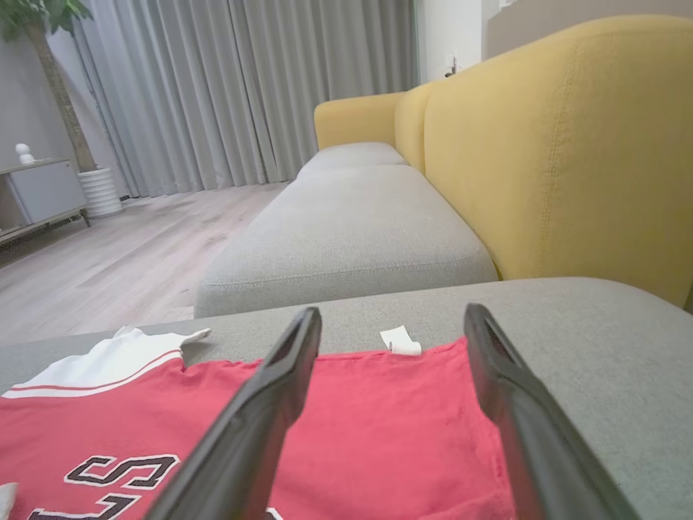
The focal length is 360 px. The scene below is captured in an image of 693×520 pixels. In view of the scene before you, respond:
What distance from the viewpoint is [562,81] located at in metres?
0.464

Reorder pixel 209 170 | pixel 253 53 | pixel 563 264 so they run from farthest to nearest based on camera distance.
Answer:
1. pixel 209 170
2. pixel 253 53
3. pixel 563 264

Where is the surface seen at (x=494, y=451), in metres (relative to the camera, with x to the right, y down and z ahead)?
(0.088, 0.115, 0.196)

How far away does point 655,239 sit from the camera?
48.9 centimetres

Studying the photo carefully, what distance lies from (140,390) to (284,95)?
11.635ft

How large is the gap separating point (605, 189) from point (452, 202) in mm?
533

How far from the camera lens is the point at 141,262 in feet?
6.188

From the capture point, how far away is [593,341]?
0.292 m

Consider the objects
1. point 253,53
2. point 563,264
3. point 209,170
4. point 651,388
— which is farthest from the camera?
point 209,170

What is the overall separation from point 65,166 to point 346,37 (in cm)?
239.3

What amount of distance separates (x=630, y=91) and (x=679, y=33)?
0.101 m

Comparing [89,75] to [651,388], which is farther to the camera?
[89,75]

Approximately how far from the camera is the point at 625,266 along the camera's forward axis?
507mm

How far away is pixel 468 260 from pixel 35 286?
6.664 feet

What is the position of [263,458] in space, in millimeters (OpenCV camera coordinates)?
(-16, 39, 68)

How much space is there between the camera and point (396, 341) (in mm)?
322

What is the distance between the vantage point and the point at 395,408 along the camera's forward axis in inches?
9.43

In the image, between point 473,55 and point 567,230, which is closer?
point 567,230

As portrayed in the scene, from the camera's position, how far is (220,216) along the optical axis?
262.5 cm

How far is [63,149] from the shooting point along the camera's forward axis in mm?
3077

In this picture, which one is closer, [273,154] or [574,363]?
[574,363]

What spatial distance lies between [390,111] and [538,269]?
2314 mm

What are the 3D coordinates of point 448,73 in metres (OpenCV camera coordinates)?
(0.608, -1.106, 2.130)
